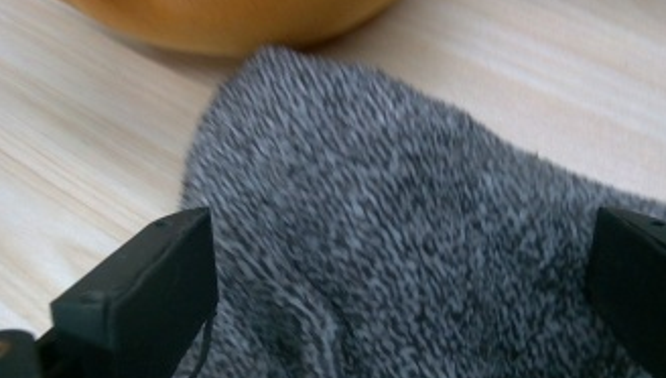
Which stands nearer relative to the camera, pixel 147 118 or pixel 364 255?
pixel 364 255

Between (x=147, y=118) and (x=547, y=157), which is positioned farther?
(x=147, y=118)

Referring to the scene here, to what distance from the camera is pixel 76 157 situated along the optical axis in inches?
6.19

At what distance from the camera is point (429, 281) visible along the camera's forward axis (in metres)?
0.08

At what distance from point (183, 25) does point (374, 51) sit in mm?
67

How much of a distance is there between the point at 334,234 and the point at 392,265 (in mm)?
13

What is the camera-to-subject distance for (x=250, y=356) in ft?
0.29

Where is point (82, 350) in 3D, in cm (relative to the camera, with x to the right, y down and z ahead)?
(-3.2, 2.1, 5.9)

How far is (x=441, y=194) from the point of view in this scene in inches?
3.48

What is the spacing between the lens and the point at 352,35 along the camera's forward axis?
0.16 meters

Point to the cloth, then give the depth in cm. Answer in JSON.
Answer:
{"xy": [390, 206], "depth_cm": 8.7}

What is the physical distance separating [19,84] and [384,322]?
0.554 feet

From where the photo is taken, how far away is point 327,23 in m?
0.13

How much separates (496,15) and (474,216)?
0.349ft

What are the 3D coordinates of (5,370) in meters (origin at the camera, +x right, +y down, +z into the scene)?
(-0.038, 0.021, 0.053)

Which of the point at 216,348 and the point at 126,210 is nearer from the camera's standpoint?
the point at 216,348

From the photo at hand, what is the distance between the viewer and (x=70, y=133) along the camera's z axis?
16.2cm

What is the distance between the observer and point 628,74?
145 mm
